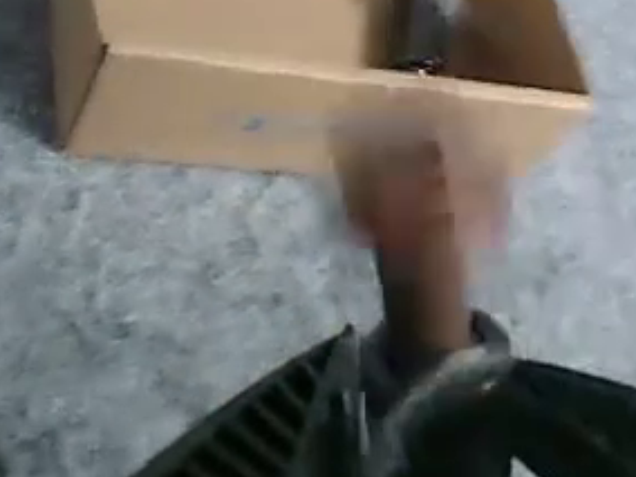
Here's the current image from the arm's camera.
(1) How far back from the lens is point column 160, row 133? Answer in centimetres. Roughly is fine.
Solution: Close to 28 centimetres.
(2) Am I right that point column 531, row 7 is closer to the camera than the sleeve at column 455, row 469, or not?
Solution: nope
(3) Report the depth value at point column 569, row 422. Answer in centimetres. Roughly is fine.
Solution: Approximately 14 centimetres.
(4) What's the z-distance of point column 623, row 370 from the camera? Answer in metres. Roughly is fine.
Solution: Its depth is about 0.33 metres.
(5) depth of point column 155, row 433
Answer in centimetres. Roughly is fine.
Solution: 26 centimetres.
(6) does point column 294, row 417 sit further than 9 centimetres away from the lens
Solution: yep
